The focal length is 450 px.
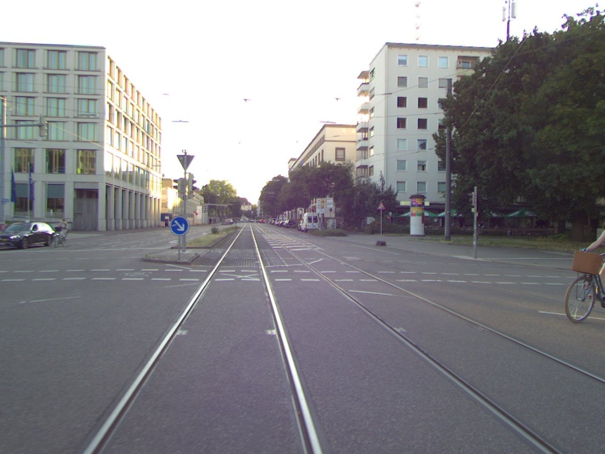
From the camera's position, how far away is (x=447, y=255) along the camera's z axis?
75.2ft

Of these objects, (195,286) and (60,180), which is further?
(60,180)

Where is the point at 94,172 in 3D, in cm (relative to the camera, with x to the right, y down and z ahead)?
(-2660, -666, 5625)

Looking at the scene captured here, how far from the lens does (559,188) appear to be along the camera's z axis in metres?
25.5

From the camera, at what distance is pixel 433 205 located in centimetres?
6098

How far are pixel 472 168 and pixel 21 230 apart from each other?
30368mm

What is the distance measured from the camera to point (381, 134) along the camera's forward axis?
62.2 m

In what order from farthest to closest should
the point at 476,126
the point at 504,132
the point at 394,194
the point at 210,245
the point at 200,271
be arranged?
the point at 394,194
the point at 476,126
the point at 504,132
the point at 210,245
the point at 200,271

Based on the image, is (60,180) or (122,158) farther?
(122,158)

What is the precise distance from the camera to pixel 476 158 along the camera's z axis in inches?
1300

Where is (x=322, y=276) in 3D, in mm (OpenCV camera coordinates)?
(516, 1248, 11917)

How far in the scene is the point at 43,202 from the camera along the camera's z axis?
55.5 meters

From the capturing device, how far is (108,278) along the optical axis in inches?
409

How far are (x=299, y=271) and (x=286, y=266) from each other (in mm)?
1329

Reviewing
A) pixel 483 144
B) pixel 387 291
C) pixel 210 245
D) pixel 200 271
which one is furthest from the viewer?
pixel 483 144

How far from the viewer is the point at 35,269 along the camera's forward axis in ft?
40.7

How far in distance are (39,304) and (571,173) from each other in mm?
25670

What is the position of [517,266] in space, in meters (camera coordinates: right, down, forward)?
(8.21, 1.44, 17.64)

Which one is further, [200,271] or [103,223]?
[103,223]

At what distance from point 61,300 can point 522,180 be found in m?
31.2

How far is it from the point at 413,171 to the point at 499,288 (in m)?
52.4

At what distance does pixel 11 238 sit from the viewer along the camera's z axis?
24030mm

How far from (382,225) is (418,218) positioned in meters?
5.52
